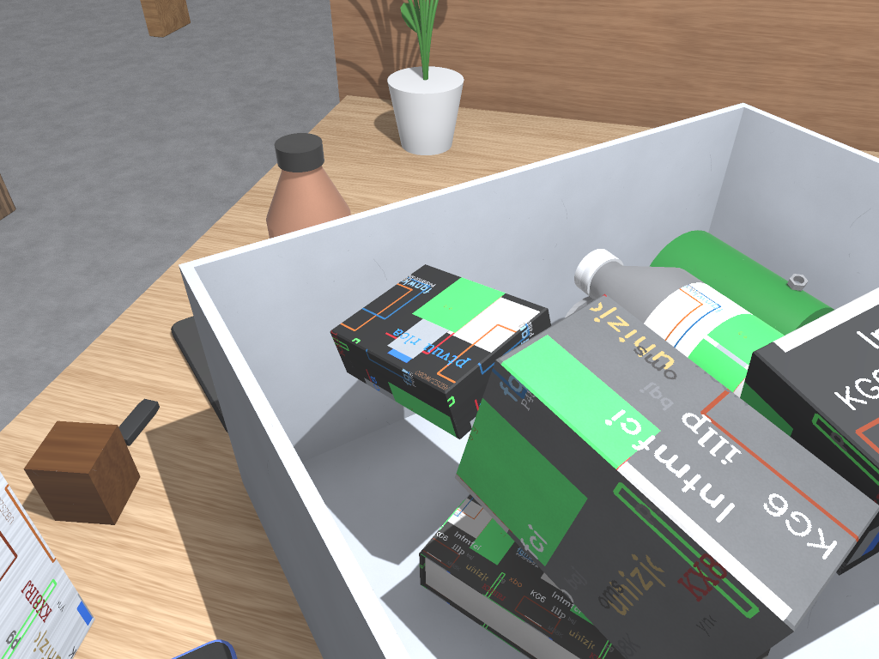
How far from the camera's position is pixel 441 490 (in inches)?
17.18

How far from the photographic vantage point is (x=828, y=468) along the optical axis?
0.23 m

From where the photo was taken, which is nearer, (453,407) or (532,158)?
(453,407)

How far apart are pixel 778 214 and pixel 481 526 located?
0.31 meters

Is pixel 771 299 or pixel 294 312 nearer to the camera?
pixel 294 312

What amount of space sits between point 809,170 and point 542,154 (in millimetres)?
389

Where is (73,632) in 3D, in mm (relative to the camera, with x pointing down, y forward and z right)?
(157, 356, -189)

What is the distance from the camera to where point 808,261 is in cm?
48.2

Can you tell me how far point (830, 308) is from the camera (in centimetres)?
43.4

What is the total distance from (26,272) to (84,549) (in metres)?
1.56

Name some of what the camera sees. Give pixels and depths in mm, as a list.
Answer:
- box [436,343]: 312 mm
- plug [138,420]: 478 mm

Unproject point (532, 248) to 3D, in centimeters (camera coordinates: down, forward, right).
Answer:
(-5.3, 45.4, 6.1)

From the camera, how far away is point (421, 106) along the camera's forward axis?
0.76 metres

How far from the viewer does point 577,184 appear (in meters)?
0.44

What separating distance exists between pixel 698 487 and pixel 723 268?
11.48 inches

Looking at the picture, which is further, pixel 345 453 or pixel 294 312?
pixel 345 453

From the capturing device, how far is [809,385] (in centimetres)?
23.9

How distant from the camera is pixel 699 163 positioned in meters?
0.49
